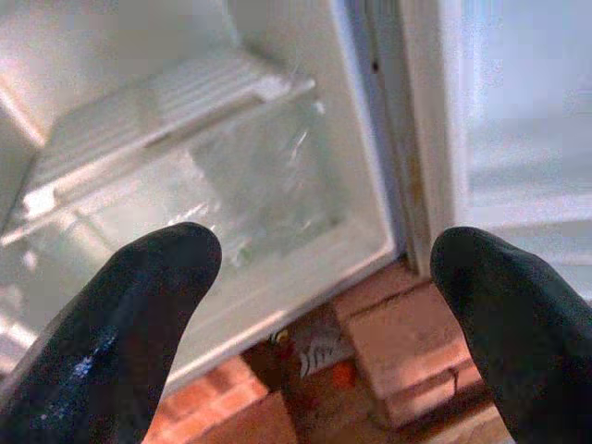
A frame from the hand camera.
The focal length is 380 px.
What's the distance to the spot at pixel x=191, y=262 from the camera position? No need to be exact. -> 89 millimeters.
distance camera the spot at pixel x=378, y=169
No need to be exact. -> 439 millimeters.
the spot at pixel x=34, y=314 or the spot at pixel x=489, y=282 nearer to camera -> The spot at pixel x=489, y=282.
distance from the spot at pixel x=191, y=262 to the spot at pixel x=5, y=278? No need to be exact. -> 403 millimeters.
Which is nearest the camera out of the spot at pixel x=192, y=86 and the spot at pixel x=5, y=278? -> The spot at pixel x=5, y=278.
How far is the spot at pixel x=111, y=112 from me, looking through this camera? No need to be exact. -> 486 millimeters.
